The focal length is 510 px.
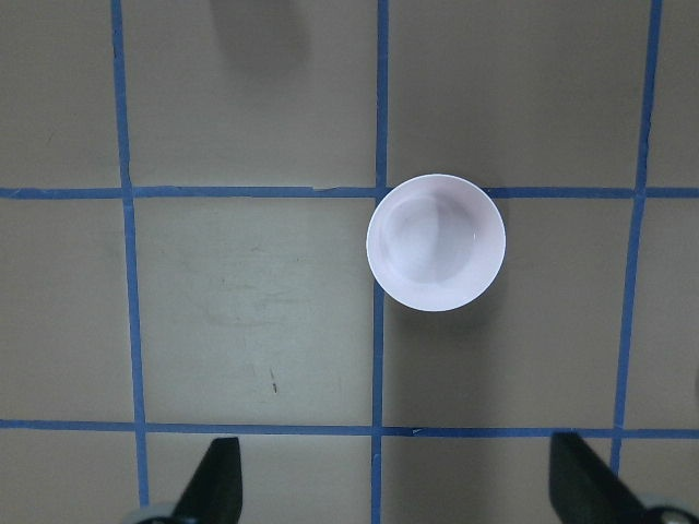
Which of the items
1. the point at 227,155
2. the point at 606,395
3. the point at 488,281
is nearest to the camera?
the point at 488,281

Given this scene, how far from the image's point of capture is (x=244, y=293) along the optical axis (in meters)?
0.493

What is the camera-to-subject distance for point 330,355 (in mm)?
501

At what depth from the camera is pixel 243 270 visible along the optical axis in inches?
19.26

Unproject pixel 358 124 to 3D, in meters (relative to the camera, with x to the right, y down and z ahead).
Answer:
(0.000, -0.123, 0.462)

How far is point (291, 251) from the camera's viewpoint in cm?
48.5

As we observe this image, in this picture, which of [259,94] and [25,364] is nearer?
[259,94]

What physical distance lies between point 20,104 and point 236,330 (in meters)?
0.287

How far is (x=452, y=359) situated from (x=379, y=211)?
0.555 ft

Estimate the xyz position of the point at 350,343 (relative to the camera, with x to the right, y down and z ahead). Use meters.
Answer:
(-0.008, 0.080, 0.499)

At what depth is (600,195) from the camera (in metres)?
0.469

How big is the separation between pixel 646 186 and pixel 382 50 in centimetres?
26.8

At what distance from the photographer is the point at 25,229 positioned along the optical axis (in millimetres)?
487

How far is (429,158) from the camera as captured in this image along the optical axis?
46.6 centimetres

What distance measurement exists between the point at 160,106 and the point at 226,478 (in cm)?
42.1

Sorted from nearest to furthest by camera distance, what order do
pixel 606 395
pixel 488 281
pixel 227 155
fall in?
pixel 488 281, pixel 227 155, pixel 606 395

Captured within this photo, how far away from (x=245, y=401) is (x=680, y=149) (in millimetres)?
474

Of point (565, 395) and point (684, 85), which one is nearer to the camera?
point (684, 85)

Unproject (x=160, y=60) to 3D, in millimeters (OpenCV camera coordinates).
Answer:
(-177, -180, 456)

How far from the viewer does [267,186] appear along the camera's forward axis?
47.4 centimetres

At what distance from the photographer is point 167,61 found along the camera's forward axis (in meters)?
0.456

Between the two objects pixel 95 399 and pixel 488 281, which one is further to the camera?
pixel 95 399

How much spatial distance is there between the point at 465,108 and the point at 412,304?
0.595 feet
